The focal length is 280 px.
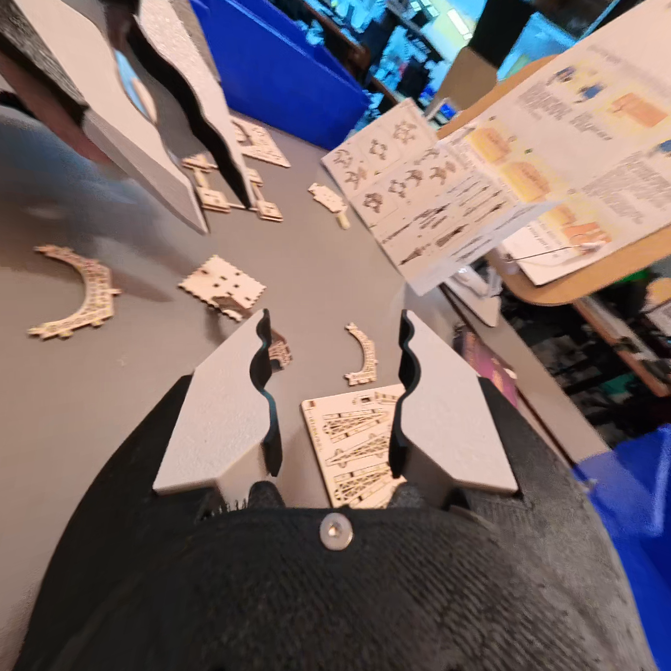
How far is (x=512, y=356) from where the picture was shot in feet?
1.491

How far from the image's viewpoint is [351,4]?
13.515 ft

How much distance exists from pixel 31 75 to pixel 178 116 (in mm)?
64

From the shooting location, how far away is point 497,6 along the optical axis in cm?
137.6

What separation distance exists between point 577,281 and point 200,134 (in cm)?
39.7

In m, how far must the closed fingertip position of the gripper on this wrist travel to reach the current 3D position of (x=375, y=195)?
0.349

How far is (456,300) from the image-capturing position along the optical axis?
0.463m

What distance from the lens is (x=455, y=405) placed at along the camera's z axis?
79 mm

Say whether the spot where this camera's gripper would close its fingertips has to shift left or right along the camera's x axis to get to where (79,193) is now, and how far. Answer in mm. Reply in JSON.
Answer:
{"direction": "left", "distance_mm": 175}

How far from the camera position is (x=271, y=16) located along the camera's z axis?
491mm

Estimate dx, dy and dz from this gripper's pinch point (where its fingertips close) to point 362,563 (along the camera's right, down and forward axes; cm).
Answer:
(0.4, 5.1, -10.7)

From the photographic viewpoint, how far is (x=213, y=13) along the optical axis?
308mm

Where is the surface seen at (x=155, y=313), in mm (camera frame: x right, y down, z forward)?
(-111, -14, 173)

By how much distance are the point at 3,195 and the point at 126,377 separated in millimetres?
135

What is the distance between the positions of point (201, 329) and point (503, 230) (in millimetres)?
325

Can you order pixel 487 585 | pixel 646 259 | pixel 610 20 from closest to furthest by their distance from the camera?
pixel 487 585
pixel 646 259
pixel 610 20

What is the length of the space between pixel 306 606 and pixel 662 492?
0.252 meters

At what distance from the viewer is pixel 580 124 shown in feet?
1.190

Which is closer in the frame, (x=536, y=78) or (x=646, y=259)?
(x=646, y=259)

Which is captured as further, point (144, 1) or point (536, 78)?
point (536, 78)

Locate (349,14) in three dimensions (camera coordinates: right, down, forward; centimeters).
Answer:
(20.8, -471.5, 413.1)

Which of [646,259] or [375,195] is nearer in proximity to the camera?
[646,259]

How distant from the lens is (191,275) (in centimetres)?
20.4

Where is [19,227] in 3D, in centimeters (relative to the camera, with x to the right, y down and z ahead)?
(-17.8, -6.1, 15.8)

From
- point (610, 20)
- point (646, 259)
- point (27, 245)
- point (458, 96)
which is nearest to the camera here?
point (27, 245)

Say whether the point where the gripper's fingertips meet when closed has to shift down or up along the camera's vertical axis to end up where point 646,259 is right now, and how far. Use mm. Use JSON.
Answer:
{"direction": "up", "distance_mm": 68}

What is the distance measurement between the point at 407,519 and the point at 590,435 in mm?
566
